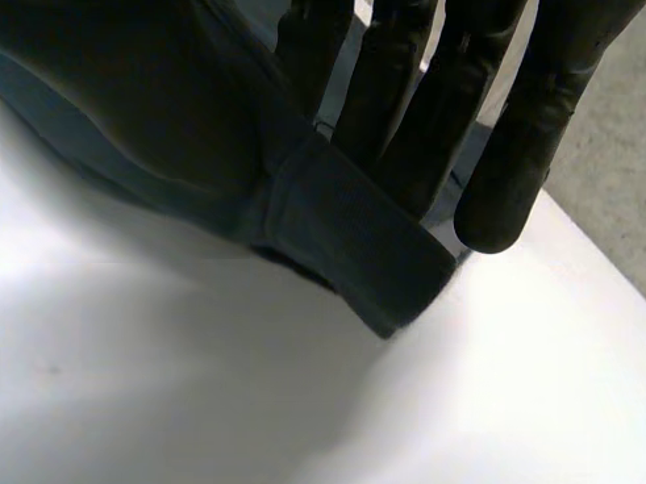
Input: Estimate the distance between the camera and point <455, 317>. In centimetres, please. Number only.
Output: 30.6
Input: Taking depth into account, what's the distance between point <430, 466> and point <186, 439> (centimetres)? Number only.
Output: 11.2
Input: Report the depth value at point <142, 376>. In centimetres, please. Number only.
Output: 18.9
Input: Looking at this photo, what's the depth of point <223, 409> (centimetres)? Number only.
Output: 19.7
